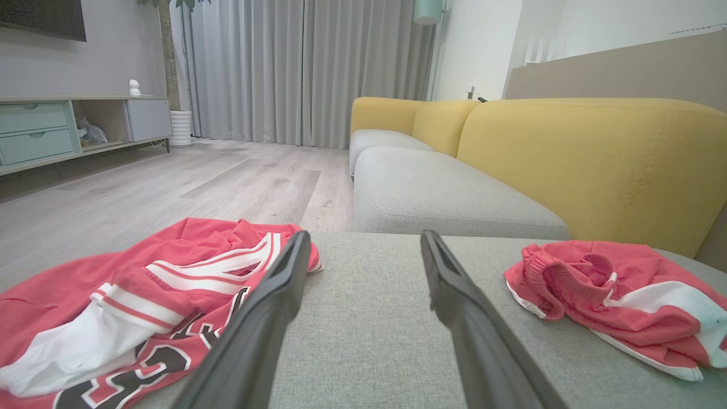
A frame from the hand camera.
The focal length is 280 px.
Next: point <485, 334> or point <293, 161>, which is closer to the camera?
1) point <485, 334>
2) point <293, 161>
-> 1) point <485, 334>
What's the straight distance from point <118, 138> over to point <87, 330>?
1) 258.1 centimetres
2) 386.1 centimetres
3) 172.6 centimetres
4) 577.5 centimetres
-> 1) 258.1 centimetres
Let me check the distance from point <267, 183> to point <485, 334>.
1) 204.5 centimetres
2) 368.2 centimetres
-> 1) 204.5 centimetres
Next, the distance between point <293, 161> and point <389, 246>.
1) 244.2 centimetres
2) 152.8 centimetres
-> 1) 244.2 centimetres
Depth reading at point <389, 246>?
1) 42.8 centimetres
2) 76.9 centimetres
3) 23.8 centimetres
-> 1) 42.8 centimetres
Point <267, 183> vs point <87, 330>, which is nearer the lens?
1) point <87, 330>
2) point <267, 183>
-> 1) point <87, 330>
Which is farther away in this picture, point <584, 195> or point <118, 138>?
1) point <584, 195>
2) point <118, 138>
-> 2) point <118, 138>
